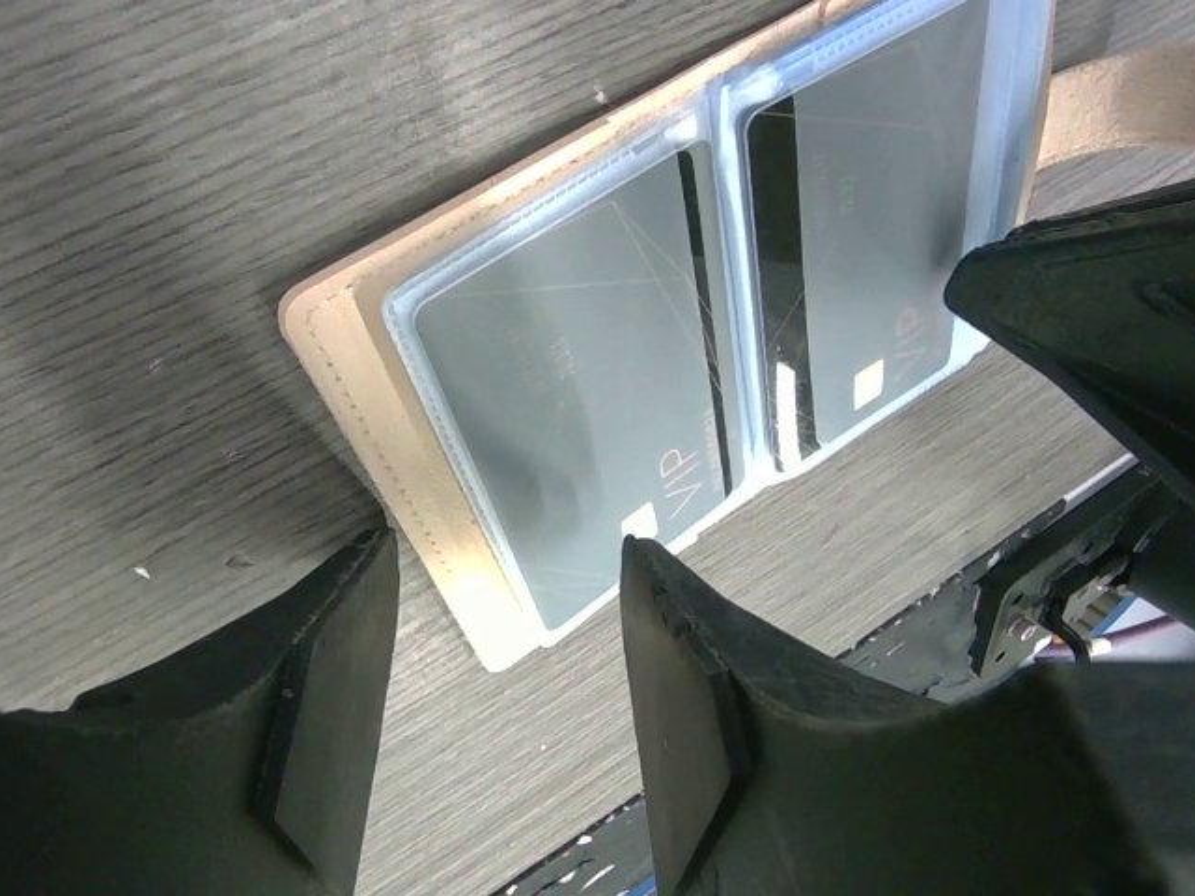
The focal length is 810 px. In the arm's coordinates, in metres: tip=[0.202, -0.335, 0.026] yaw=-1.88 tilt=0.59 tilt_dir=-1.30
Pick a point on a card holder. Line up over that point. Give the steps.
Card holder: pixel (598, 353)
Spot straight below the gripper: (488, 534)
Offset right in the picture ≈ 0.021 m
Offset up in the picture ≈ 0.034 m
Picture right, in the arm's axes = (cos(yaw), sin(yaw)) = (cos(-1.88), sin(-1.88)) = (-0.304, -0.953)
Picture up, in the arm's axes = (-sin(yaw), cos(yaw)) = (0.953, -0.304)
Move = offset right × picture right + offset up × picture up = 0.021 × (-0.304, -0.953) + 0.034 × (0.953, -0.304) = (0.026, -0.030) m
Target = tip + move = (0.202, -0.335) + (0.026, -0.030) = (0.228, -0.365) m
Distance to move = √(0.026² + (-0.030)²) = 0.040 m
Lined up before the move (within 0.02 m)? 0.040 ≥ 0.02, so no
